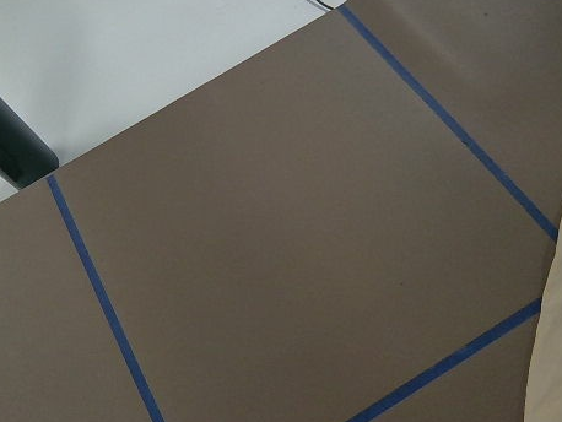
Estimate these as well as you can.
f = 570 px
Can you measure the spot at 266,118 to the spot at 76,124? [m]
Approximately 0.321 metres.
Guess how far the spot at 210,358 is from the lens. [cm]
Approximately 53.9 centimetres.
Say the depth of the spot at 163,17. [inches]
Approximately 34.0 inches.
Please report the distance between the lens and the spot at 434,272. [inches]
Approximately 21.5 inches.
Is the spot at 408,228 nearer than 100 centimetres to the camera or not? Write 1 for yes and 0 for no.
1
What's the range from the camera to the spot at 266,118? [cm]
Approximately 64.0 centimetres.
